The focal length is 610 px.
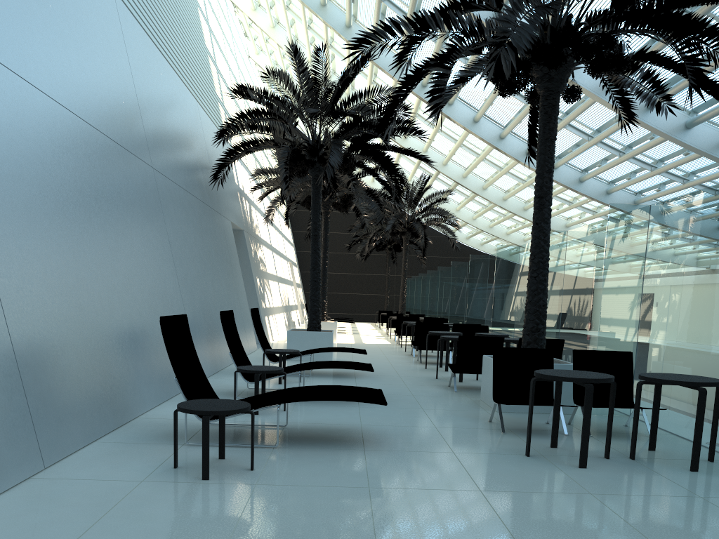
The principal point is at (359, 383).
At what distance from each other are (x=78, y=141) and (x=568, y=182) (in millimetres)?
16415

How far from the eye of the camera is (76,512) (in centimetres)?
376

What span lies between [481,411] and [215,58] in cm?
1552

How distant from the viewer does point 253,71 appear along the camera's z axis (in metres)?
30.9

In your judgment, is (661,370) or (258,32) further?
(258,32)

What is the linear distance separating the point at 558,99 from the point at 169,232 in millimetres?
5840

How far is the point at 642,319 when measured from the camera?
7648 millimetres

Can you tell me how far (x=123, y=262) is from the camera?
716cm

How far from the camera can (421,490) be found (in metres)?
4.46

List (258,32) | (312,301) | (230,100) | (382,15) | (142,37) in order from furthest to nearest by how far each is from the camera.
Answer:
(258,32) → (230,100) → (382,15) → (312,301) → (142,37)

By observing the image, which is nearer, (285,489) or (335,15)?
(285,489)

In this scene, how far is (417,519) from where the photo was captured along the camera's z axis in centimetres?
385

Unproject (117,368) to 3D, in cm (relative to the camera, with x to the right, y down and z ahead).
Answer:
(-252, -16, 638)

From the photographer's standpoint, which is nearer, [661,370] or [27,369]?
[27,369]

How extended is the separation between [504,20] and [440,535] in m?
5.35

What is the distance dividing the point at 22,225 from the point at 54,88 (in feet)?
6.72

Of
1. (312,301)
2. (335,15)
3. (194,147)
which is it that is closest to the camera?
(194,147)

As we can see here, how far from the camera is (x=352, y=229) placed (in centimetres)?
2735

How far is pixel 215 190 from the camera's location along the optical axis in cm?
1398

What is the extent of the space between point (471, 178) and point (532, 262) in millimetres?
18448

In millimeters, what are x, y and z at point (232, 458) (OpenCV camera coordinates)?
(-1064, 632, 5138)

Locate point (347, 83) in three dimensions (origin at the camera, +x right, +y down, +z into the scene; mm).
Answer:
(-256, -6247, 12762)

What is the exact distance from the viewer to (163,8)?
1203 centimetres
